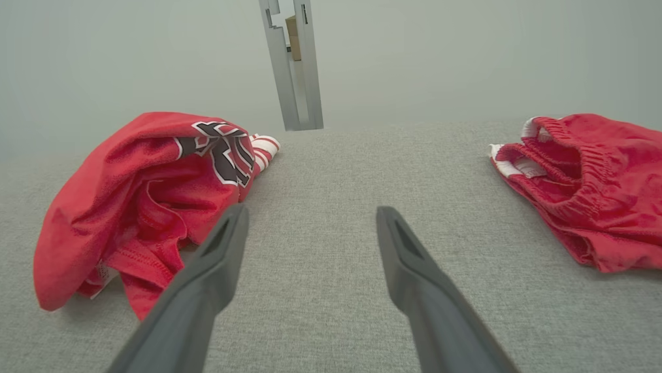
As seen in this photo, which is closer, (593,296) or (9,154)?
(593,296)

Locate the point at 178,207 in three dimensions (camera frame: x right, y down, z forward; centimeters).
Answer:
(-12.4, 1.7, 25.0)

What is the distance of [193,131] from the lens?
0.228 meters

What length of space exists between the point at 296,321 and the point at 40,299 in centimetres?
16.1

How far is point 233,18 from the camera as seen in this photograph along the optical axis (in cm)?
64.4

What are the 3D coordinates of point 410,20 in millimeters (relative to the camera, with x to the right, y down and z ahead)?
(150, -318, 632)

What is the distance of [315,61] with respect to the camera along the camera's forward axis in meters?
0.687

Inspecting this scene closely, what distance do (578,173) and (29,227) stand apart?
1.667 feet

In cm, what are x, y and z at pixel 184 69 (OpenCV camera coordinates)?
(-33.4, -26.7, 70.5)

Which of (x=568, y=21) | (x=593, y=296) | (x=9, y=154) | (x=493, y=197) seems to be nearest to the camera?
(x=593, y=296)

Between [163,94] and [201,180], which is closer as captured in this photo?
[201,180]

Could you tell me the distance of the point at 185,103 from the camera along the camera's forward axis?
29.56 inches

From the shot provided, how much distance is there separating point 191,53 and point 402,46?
0.452 m

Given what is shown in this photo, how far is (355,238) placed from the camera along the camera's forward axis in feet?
0.833

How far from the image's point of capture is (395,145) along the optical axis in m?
0.380

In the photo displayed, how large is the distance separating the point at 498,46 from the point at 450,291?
2.336 feet

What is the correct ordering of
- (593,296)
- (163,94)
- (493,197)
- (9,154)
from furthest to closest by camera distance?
1. (9,154)
2. (163,94)
3. (493,197)
4. (593,296)

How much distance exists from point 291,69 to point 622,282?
65.1 centimetres

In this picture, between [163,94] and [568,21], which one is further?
[163,94]

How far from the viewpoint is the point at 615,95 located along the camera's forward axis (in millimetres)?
693

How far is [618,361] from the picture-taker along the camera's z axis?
0.171 meters

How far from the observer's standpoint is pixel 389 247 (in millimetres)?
95

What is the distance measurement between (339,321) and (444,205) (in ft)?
0.446
